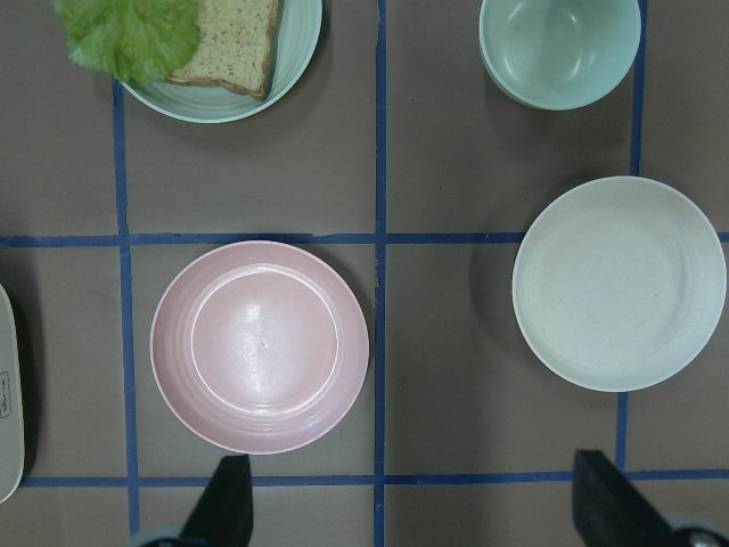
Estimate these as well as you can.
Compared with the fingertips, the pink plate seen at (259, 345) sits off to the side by 12.0 cm left.
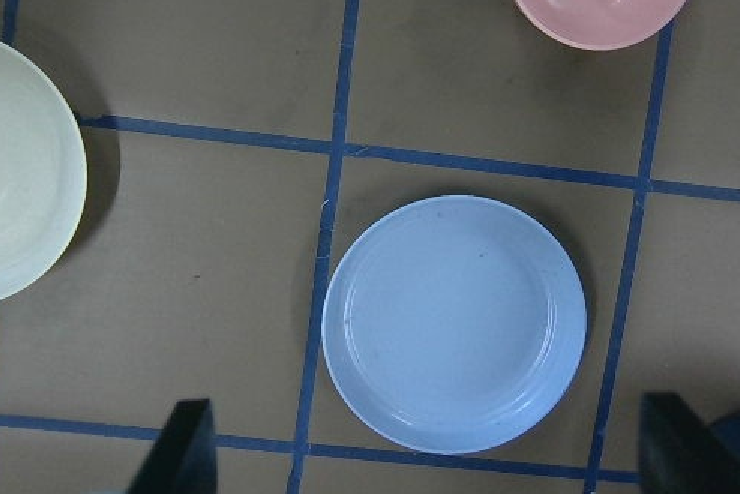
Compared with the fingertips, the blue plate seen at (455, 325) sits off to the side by 5.2 cm right.
